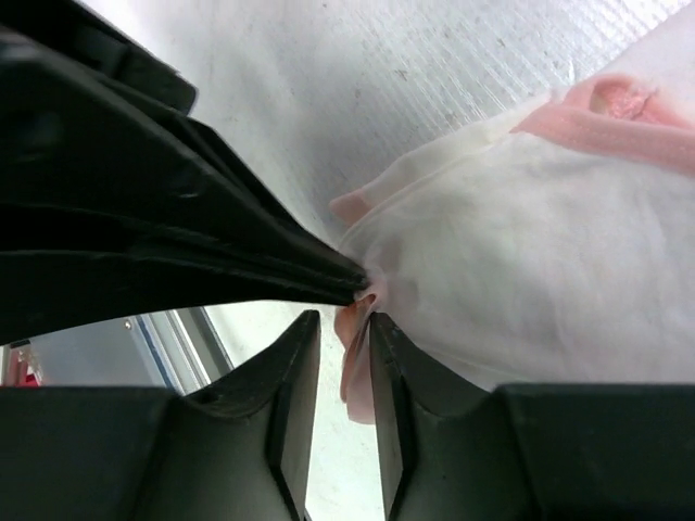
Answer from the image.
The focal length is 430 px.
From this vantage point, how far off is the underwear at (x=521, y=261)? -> 13 centimeters
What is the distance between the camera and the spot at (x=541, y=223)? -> 12 centimeters
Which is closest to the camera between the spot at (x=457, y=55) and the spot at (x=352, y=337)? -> The spot at (x=457, y=55)
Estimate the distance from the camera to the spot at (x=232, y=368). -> 26 centimeters
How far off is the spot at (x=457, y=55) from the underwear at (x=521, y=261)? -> 7 centimeters
